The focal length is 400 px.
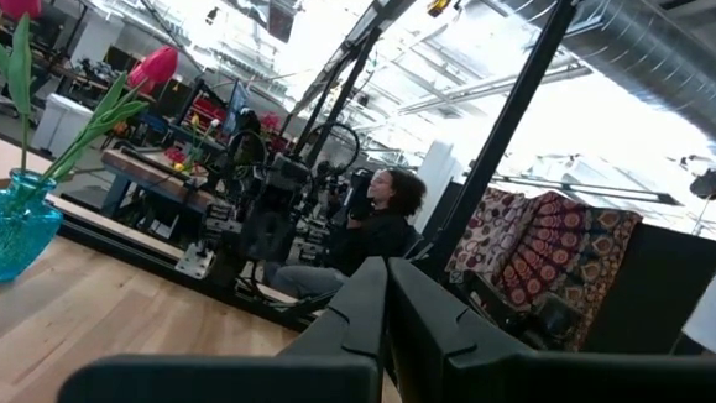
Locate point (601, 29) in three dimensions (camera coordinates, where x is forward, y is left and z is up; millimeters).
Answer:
(2352, -1421, 1006)

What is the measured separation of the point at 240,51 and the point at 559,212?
170.24 inches

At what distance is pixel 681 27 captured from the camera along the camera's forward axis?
2450 millimetres

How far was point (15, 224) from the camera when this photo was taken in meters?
0.444

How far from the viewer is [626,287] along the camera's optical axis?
2154mm

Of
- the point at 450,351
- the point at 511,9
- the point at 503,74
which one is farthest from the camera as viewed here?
the point at 503,74

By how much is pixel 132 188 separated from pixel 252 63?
13.233 ft

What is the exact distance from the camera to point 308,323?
75.5cm

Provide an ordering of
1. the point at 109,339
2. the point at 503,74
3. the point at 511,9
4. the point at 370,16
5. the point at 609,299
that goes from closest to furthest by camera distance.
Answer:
the point at 109,339, the point at 609,299, the point at 511,9, the point at 370,16, the point at 503,74

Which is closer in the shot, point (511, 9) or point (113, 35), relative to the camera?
point (511, 9)

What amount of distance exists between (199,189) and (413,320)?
5.708ft

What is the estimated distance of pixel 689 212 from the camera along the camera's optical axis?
11.855ft

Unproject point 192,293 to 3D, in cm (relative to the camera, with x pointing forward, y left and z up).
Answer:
(67.9, 28.5, -15.8)

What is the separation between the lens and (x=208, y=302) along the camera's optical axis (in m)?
0.677

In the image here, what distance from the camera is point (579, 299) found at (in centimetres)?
230.5

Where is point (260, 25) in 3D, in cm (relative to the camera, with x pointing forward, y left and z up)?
(517.2, 126.4, 227.4)

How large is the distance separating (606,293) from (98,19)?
584.5 centimetres

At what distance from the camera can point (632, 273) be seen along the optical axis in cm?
216.3

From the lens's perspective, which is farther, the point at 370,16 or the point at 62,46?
the point at 62,46

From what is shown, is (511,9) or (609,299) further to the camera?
(511,9)

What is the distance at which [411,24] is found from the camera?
380.3 centimetres

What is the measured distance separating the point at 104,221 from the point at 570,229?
256.2 centimetres

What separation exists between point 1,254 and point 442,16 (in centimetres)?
357.4
